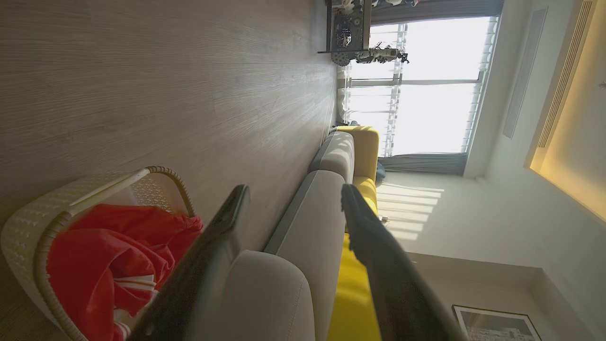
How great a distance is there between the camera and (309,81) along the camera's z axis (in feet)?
6.564

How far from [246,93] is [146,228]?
67.5cm

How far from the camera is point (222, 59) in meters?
0.765

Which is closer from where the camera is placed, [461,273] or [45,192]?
[45,192]

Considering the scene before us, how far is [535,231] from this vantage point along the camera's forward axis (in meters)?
2.665

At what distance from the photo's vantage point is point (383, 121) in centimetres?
396.4

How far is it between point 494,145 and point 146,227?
185.84 inches

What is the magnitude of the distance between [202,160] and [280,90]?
0.759m

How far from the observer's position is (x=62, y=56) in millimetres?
347

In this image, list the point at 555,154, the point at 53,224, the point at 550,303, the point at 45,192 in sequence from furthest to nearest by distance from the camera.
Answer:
the point at 555,154
the point at 550,303
the point at 45,192
the point at 53,224

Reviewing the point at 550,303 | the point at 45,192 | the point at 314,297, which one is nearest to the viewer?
the point at 45,192

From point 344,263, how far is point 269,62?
1.478 meters

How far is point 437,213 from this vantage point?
2976 mm

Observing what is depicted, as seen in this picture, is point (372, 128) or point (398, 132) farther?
point (398, 132)

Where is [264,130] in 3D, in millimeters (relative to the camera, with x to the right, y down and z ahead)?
(-177, -161, 1138)

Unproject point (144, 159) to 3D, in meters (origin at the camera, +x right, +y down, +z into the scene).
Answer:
(-0.348, -0.010, 0.509)

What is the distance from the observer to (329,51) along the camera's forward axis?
85.64 inches

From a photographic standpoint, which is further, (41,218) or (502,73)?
(502,73)

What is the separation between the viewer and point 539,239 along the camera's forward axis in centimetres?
252.1

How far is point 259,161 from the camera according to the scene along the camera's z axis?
109.4 cm

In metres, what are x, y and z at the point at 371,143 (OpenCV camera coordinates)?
(0.939, -0.267, 3.082)

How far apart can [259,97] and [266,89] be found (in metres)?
0.104

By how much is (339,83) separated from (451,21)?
72.13 inches
